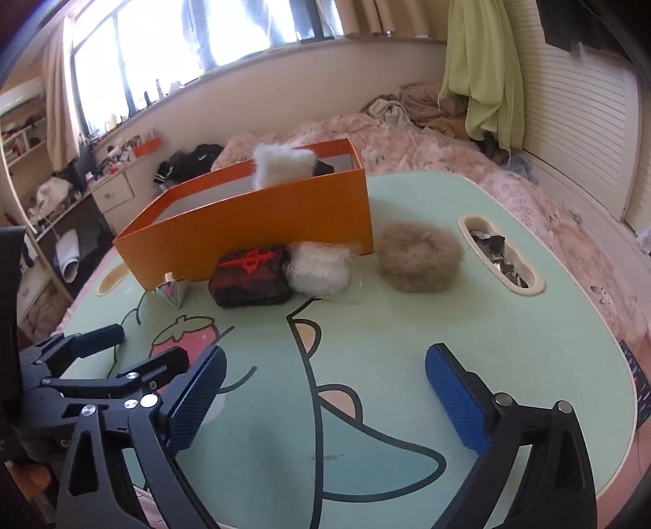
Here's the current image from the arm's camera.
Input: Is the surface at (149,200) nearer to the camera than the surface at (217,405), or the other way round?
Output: The surface at (217,405).
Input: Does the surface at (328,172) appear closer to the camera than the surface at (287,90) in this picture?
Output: Yes.
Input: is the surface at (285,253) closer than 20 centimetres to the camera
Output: Yes.
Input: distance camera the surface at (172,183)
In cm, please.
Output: 118.0 centimetres.
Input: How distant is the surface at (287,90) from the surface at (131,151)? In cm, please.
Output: 100.1 centimetres.
